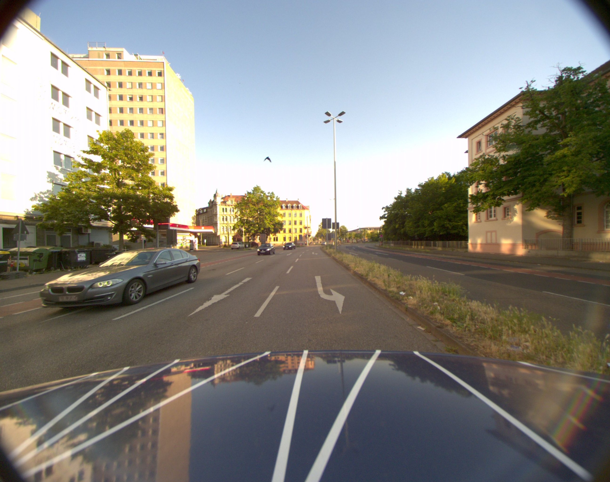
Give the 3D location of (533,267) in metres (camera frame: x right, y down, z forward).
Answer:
(13.36, 1.43, 12.61)

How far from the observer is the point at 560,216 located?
15.4 m

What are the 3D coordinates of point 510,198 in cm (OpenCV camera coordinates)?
(1749, -385, 1832)

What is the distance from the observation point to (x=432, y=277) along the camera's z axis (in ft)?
30.2

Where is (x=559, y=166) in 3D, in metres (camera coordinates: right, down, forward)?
(14.20, -4.30, 12.03)

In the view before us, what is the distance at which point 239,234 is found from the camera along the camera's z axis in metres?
54.5

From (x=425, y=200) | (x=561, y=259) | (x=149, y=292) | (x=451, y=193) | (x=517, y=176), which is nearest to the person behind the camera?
(x=149, y=292)

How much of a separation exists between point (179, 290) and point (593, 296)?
12.9 meters

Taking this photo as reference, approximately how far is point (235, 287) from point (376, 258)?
13.9 metres

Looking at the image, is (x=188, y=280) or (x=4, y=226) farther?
(x=4, y=226)

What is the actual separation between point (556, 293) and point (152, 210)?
2290 cm

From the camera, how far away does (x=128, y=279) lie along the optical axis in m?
5.59

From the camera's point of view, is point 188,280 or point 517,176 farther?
point 517,176

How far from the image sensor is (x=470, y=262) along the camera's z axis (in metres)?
15.6

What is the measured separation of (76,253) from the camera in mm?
13580

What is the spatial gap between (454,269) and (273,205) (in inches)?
1899

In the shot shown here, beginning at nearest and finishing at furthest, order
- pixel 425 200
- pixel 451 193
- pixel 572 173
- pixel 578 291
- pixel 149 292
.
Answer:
pixel 149 292 < pixel 578 291 < pixel 572 173 < pixel 451 193 < pixel 425 200

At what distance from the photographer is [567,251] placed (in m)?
15.4

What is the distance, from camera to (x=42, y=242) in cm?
1718

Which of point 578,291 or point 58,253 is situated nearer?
point 578,291

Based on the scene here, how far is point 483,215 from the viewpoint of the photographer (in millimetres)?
21187

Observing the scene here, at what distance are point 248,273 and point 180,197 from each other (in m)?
50.9

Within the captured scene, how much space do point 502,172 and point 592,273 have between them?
8.55 metres
